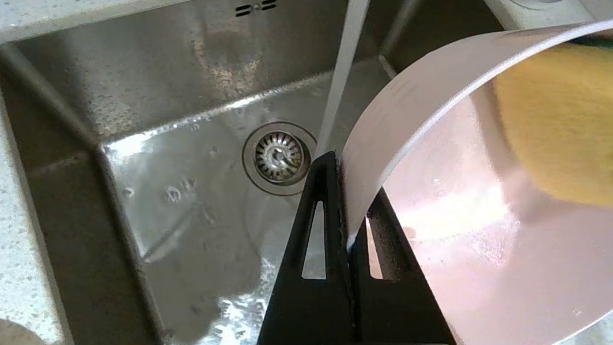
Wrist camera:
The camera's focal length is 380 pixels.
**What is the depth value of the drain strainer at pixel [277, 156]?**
Roughly 0.561 m.

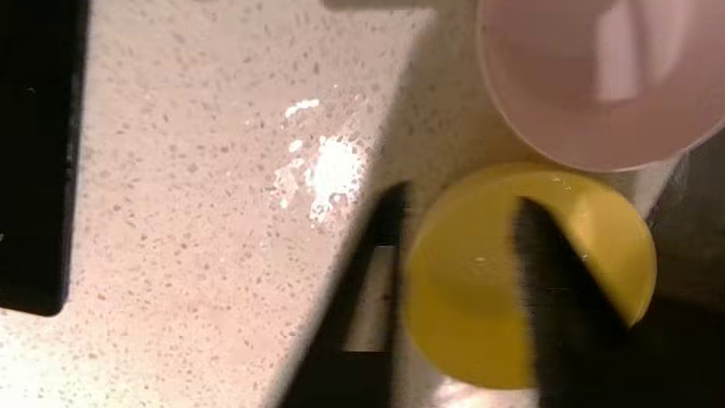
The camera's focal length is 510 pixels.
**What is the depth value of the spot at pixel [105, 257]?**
Roughly 0.259 m.

